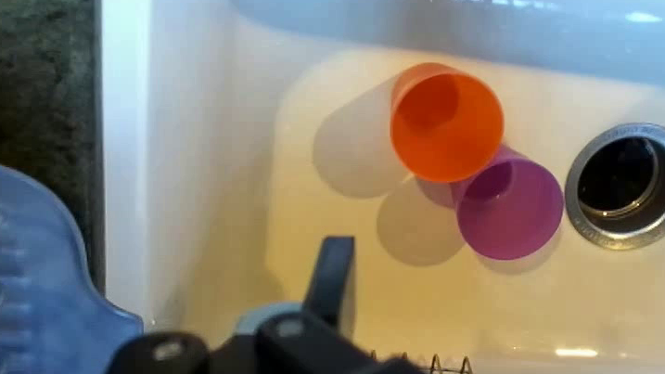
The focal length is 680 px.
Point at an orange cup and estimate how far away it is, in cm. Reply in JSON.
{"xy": [449, 125], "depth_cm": 45.7}
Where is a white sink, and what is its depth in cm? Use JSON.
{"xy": [125, 96], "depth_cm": 31.7}
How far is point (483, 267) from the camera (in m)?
0.560
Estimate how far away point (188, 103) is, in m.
0.404
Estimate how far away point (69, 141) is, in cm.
30.6
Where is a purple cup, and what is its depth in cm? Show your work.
Position in the image: (511, 215)
Endpoints: (466, 242), (555, 178)
Apparent span = √((555 − 466)² + (242 − 178)²) = 110 px
Real span ≈ 7.6 cm
Depth = focal length × real span ÷ apparent span = 680 × 7.6 ÷ 110 = 47.0 cm
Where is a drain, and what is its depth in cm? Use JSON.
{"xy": [632, 186], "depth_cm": 55.0}
